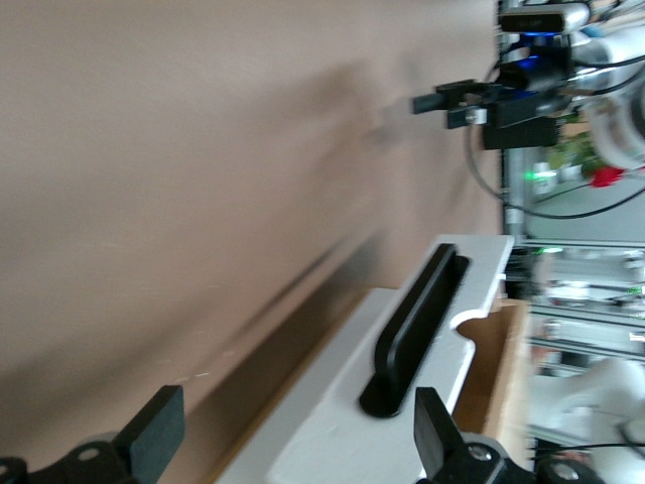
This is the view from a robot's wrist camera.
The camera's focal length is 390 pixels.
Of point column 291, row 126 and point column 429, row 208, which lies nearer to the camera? Point column 291, row 126 is the nearer one.
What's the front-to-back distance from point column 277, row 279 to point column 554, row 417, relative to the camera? Around 41.3 cm deeper.
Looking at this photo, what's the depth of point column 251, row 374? It's 36.8 cm away.
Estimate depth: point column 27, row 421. Maybe 21.6 cm.
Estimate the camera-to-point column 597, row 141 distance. Point column 597, row 141 sits about 54.8 cm away.
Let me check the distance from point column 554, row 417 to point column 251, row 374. About 73.8 cm apart.
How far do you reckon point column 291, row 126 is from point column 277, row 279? They're about 15.4 cm apart.
